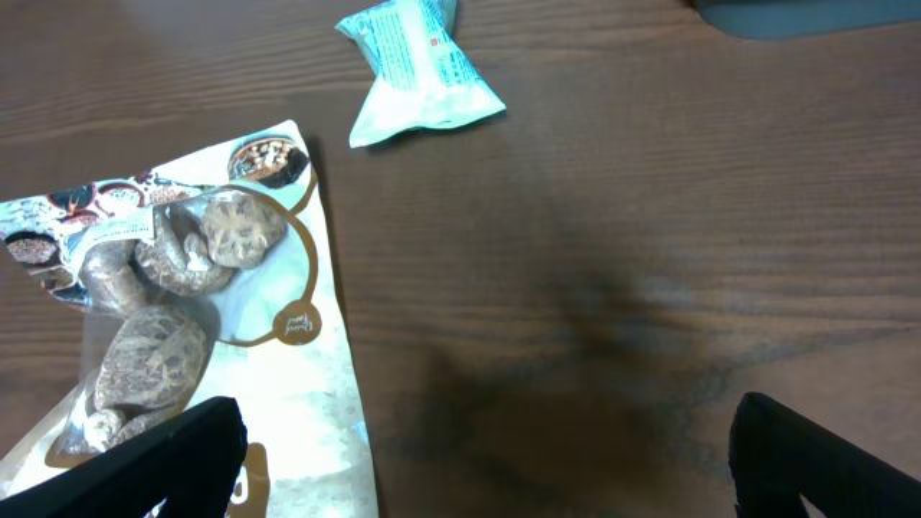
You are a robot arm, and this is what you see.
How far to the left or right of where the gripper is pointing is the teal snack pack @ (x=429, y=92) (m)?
For the teal snack pack @ (x=429, y=92): 0.019 m to the left.
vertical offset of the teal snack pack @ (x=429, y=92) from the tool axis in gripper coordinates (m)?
The TCP, moving up or down in the gripper's frame to center on the teal snack pack @ (x=429, y=92), needs to go 0.042 m up.
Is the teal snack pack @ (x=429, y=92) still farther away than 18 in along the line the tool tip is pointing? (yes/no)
no
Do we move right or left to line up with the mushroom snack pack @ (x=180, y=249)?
Left!
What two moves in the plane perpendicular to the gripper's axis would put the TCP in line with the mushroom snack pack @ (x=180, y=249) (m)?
The sideways and vertical offset from the gripper's axis to the mushroom snack pack @ (x=180, y=249) is 0.138 m to the left and 0.023 m down.
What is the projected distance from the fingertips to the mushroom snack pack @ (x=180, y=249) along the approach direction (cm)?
That'd be 13.4 cm.
